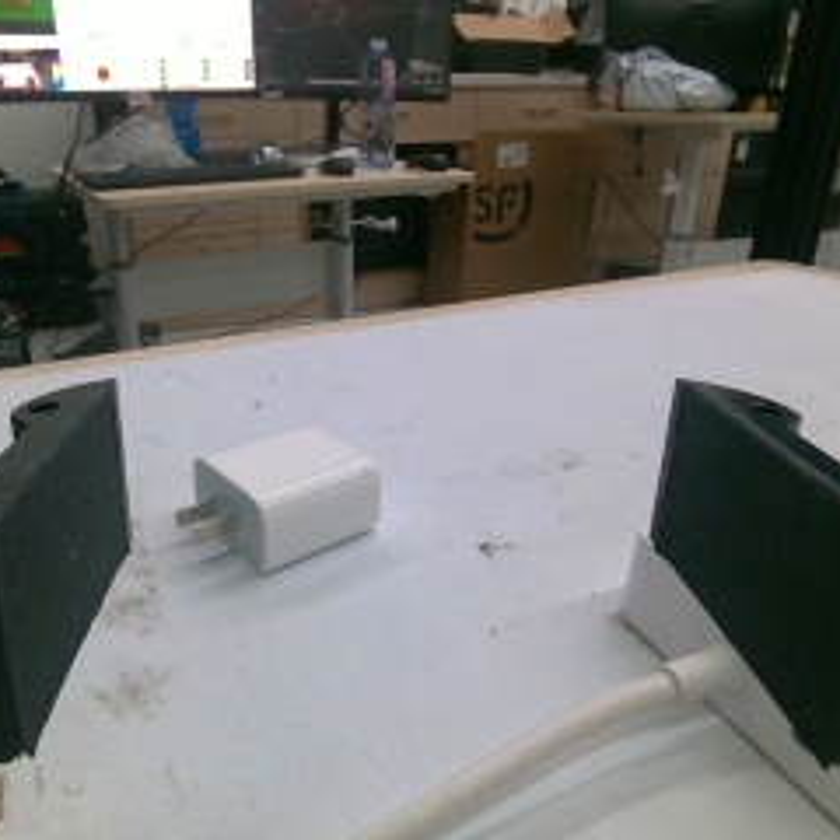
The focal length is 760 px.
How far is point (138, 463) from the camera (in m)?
0.323
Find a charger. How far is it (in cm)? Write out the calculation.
Pixel: (285, 488)
Opposite edges: (190, 527), (378, 473)
Span in pixels = √((378 - 190)² + (527 - 473)²) = 196 px
Actual span ≈ 6.6 cm
Distance from the camera = focal length · actual span / span in pixels = 760 · 6.6 / 196 = 25.6 cm
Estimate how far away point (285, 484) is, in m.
0.247
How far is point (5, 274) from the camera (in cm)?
261.8
